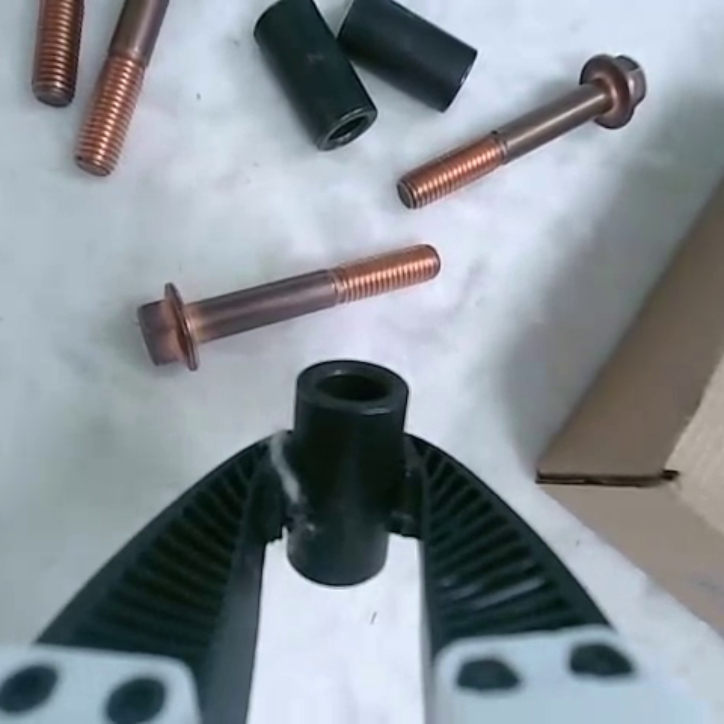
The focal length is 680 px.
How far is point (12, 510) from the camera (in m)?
0.151
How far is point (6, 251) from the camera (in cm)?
16.0
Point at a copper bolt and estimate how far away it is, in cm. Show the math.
Position in the image: (613, 86)
Opposite edges: (427, 204), (642, 70)
Size in the image = √((642 - 427)² + (204 - 70)²) = 253 px
Real size ≈ 6.9 cm
Depth = focal length · real size / size in the image = 680 · 6.9 / 253 = 18.5 cm
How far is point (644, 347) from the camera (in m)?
0.176
